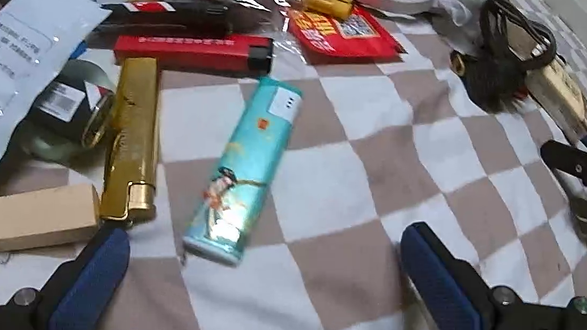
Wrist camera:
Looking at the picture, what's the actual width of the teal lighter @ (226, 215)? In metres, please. approx. 0.021 m
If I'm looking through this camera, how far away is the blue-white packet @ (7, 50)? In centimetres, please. approx. 10.3 cm
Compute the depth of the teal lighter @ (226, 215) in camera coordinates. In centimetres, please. approx. 11.1 cm
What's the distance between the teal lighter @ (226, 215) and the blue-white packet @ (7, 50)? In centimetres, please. approx. 11.4 cm
